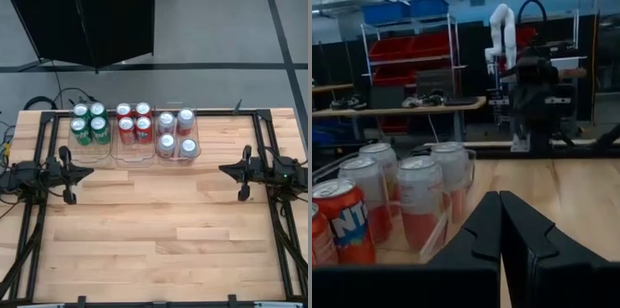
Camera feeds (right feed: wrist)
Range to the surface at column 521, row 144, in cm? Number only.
79.6
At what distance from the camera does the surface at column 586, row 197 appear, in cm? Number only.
51.4
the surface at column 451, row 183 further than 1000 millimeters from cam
no
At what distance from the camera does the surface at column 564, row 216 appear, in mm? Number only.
460
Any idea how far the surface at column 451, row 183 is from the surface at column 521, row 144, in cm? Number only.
41.0
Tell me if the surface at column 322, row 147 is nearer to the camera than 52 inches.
no
